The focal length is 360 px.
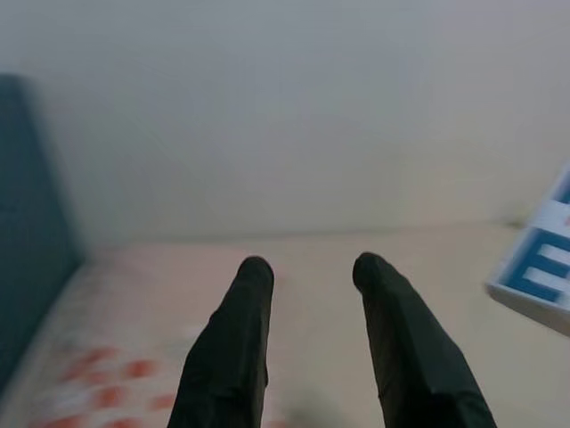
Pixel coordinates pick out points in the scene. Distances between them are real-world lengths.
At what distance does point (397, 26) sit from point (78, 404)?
907 millimetres

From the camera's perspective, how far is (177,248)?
0.754 metres

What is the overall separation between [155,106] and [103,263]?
366mm

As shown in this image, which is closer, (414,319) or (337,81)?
(414,319)

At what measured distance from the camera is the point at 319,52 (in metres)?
0.828

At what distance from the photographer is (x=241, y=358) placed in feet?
0.216

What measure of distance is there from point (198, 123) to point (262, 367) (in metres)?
0.847

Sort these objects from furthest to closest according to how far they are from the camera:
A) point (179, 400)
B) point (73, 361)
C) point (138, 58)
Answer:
point (138, 58)
point (73, 361)
point (179, 400)

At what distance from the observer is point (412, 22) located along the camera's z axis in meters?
0.823

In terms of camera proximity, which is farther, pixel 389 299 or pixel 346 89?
pixel 346 89

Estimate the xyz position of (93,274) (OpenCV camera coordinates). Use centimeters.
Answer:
(-39.3, 12.3, 73.9)

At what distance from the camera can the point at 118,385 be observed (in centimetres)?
43.8

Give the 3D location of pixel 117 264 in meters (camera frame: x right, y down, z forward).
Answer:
(-0.341, 0.102, 0.731)

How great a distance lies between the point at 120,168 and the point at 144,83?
21.2 cm

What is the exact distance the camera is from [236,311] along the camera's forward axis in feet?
0.250

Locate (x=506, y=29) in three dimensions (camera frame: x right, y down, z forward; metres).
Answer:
(0.518, -0.434, 0.852)

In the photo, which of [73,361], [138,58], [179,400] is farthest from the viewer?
[138,58]

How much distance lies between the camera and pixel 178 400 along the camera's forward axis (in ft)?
0.206

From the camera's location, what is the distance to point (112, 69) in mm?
794

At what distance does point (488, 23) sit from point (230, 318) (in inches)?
40.10

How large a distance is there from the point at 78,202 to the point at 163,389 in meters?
0.636

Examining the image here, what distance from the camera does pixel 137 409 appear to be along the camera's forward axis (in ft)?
1.349

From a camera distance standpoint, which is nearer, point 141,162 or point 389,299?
point 389,299
